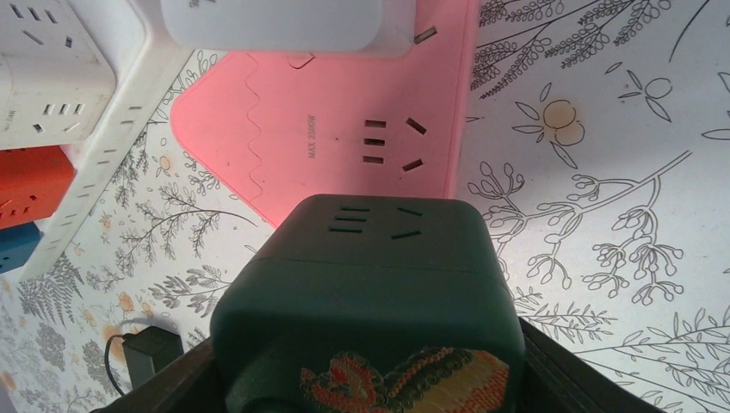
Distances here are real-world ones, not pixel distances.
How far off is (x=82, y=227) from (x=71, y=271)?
0.061m

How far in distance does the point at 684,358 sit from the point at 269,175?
0.172 m

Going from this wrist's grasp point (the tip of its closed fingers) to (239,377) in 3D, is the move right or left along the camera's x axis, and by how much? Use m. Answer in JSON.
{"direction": "left", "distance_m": 0.026}

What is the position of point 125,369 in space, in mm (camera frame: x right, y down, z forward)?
(-223, 148, 338)

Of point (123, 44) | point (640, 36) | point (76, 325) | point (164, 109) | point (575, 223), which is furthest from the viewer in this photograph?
point (76, 325)

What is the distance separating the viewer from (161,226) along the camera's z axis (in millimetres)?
253

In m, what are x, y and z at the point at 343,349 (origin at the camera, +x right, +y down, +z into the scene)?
(-0.004, 0.025, 0.065)

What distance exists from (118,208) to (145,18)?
0.513 ft

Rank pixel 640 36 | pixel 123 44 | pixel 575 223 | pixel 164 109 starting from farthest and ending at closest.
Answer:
pixel 164 109 > pixel 123 44 > pixel 575 223 > pixel 640 36

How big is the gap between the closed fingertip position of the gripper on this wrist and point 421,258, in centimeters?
3.0

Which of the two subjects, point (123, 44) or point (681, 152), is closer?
point (681, 152)

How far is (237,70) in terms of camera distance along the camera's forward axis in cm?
13.6

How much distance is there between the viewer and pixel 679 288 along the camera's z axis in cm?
13.2

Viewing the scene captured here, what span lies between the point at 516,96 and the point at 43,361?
558 millimetres

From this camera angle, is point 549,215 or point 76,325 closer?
point 549,215

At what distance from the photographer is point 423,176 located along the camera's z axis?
129 mm

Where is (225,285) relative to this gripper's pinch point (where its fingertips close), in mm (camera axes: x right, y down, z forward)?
(-94, 15, 145)

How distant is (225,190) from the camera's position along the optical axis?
0.217 metres

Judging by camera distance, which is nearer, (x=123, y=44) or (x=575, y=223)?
(x=575, y=223)

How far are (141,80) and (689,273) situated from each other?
254mm

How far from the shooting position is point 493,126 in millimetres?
144

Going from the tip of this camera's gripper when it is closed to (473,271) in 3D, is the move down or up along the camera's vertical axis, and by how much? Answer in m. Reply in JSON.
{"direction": "up", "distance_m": 0.021}

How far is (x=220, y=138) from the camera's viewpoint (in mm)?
145

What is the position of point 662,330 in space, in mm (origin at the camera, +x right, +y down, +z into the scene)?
(112, 46, 138)

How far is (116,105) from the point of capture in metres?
0.193

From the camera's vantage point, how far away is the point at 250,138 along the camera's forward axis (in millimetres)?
141

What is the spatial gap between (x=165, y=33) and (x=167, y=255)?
150 mm
